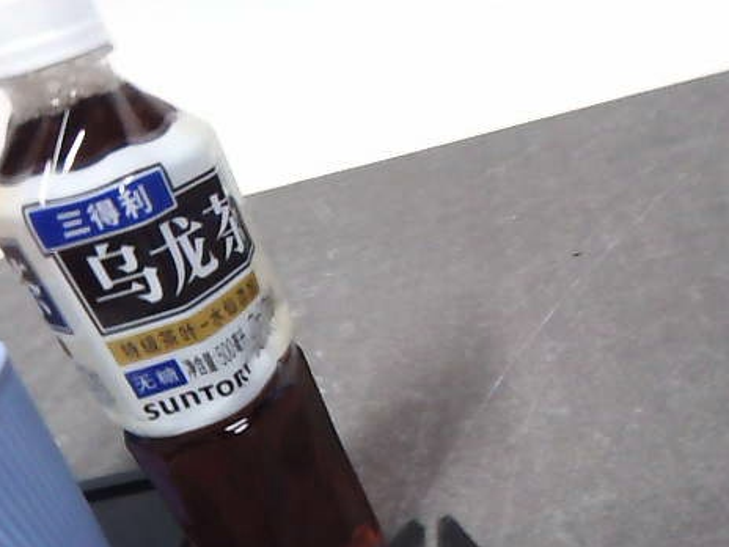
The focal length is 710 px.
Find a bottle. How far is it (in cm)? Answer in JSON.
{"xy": [117, 220], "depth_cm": 16.5}
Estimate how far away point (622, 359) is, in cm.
33.3
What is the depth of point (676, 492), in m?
0.261
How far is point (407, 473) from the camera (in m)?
0.306
